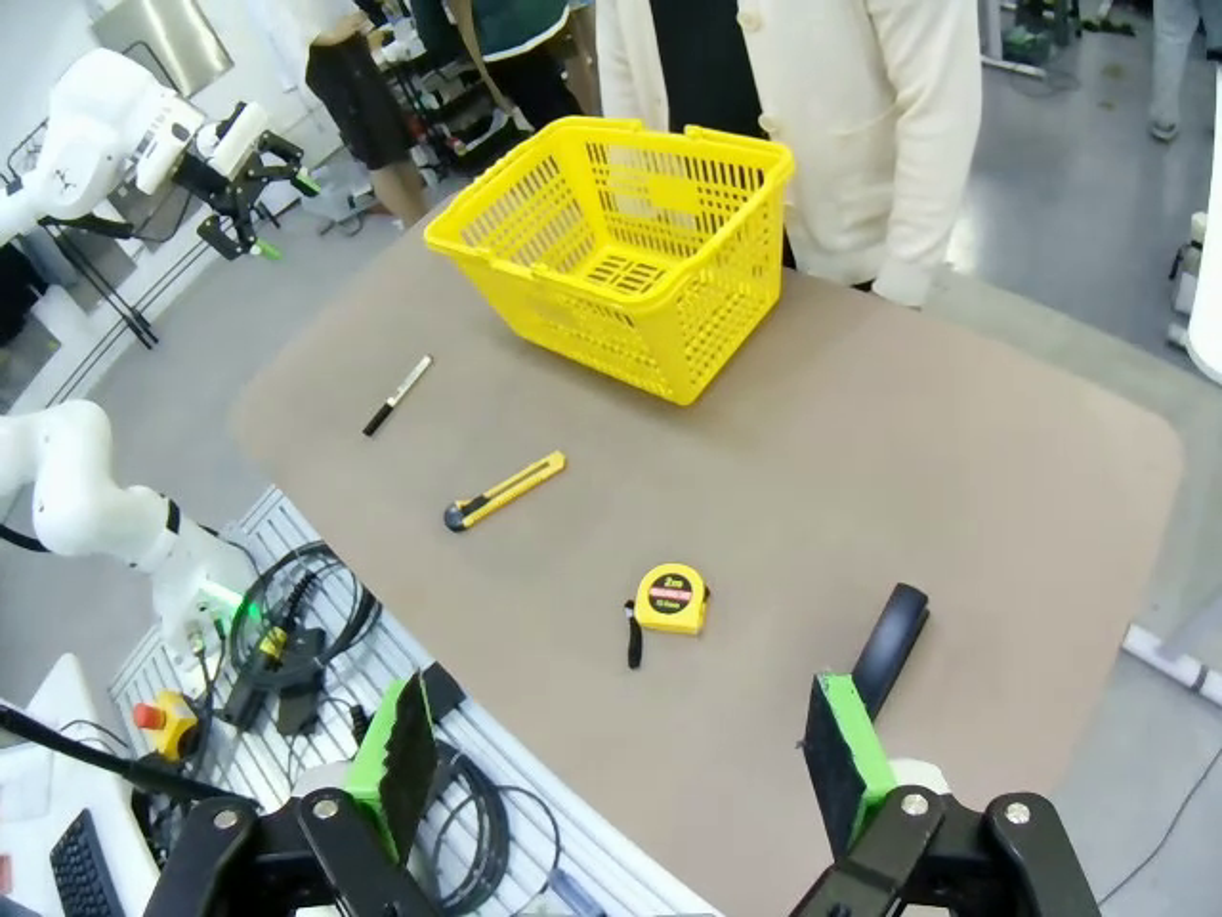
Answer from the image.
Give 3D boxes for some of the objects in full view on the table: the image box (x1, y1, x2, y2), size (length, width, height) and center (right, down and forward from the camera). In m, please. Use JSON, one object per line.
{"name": "black handheld object", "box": [852, 583, 930, 720], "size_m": [0.095, 0.032, 0.056], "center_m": [0.212, 0.149, 0.486]}
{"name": "yellow tape measure", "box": [624, 564, 710, 669], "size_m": [0.084, 0.066, 0.024], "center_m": [0.045, 0.130, 0.587]}

